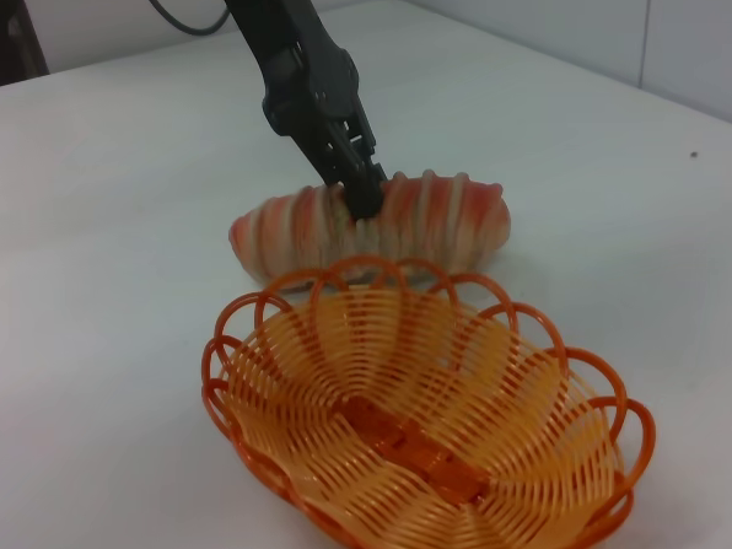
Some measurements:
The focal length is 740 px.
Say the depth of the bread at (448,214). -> 368 millimetres
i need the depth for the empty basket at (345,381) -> 323 millimetres
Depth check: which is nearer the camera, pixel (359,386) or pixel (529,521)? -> Pixel (529,521)
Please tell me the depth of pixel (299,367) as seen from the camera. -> 327 millimetres
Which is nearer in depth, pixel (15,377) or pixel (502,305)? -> Pixel (502,305)
